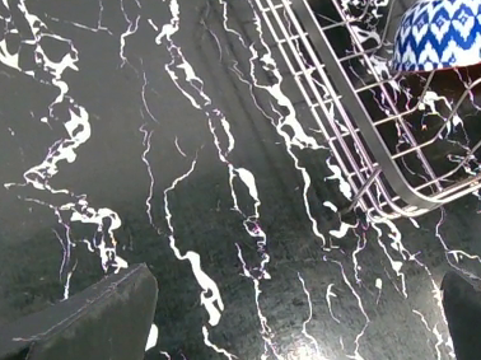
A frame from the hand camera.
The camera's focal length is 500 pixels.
**Question:** Which half of the photo should I crop off to remove the part of the dish rack at pixel (416, 141), left or right?
**Answer:** Right.

**Question:** If this photo were cropped to just its right half, would most of the dish rack at pixel (416, 141) survive the crop?
**Answer:** Yes.

